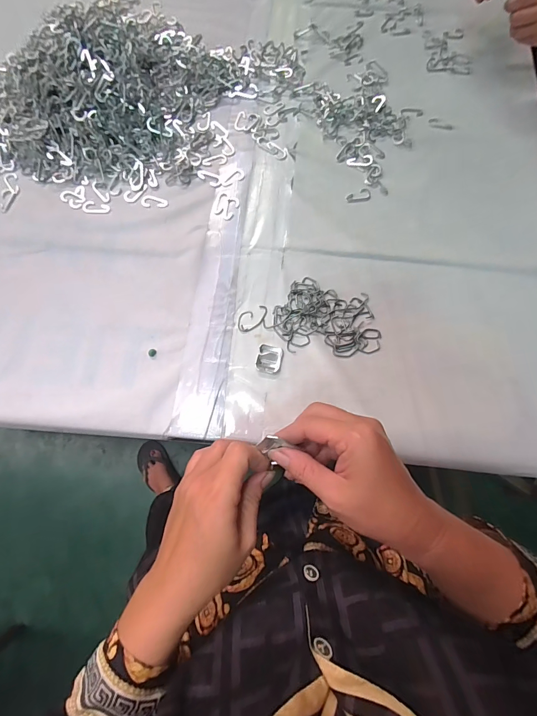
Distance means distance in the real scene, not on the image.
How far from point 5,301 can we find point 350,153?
529mm

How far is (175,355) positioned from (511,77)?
0.70 metres

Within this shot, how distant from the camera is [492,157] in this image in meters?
0.52

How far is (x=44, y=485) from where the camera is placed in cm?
114.5

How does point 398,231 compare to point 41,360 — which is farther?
point 398,231

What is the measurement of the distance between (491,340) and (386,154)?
315 millimetres

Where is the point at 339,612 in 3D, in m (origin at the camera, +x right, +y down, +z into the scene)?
(0.052, 0.185, 0.252)

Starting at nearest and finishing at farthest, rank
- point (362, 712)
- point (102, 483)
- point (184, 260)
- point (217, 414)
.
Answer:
point (362, 712) → point (217, 414) → point (184, 260) → point (102, 483)

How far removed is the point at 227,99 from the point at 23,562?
136.4 cm

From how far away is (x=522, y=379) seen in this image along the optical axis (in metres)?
0.44

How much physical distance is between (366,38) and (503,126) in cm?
28.0

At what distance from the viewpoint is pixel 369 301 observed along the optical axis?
17.92 inches

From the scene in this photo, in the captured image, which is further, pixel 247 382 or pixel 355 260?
pixel 355 260

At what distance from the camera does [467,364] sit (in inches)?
17.27

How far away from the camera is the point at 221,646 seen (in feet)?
0.78

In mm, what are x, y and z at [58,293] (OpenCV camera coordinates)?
(-275, -84, 455)

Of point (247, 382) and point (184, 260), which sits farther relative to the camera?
point (184, 260)

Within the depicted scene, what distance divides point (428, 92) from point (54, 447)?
4.533ft

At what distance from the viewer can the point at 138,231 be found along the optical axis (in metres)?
0.48

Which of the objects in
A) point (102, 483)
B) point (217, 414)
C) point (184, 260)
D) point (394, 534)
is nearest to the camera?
point (394, 534)

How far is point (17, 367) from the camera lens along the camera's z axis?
43.3 cm

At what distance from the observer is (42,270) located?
465 mm

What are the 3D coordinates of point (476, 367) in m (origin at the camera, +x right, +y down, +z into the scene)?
(0.264, 0.012, 0.439)
